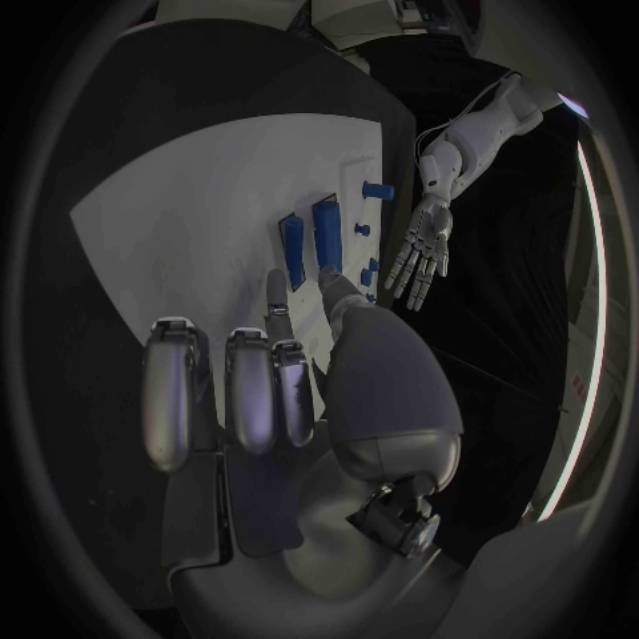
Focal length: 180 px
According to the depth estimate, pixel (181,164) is 7 cm from the camera.
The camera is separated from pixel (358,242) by 27 cm.
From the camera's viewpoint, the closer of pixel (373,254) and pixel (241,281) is pixel (241,281).
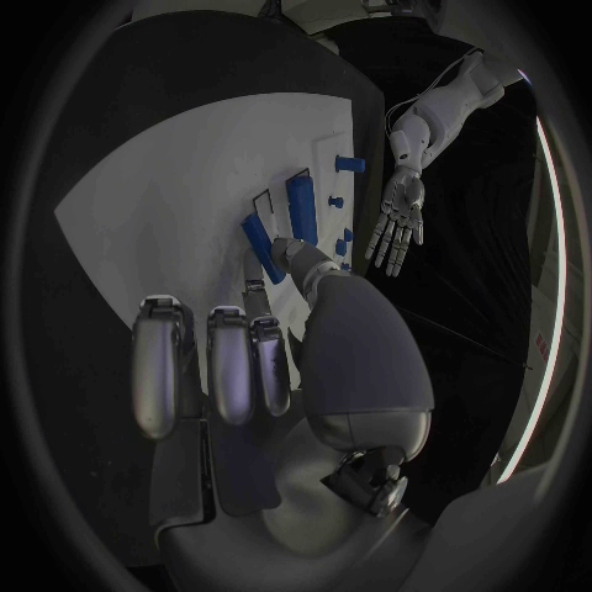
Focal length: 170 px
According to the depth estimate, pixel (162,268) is 9 cm from the camera.
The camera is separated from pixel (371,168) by 40 cm.
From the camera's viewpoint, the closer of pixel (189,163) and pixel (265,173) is pixel (189,163).
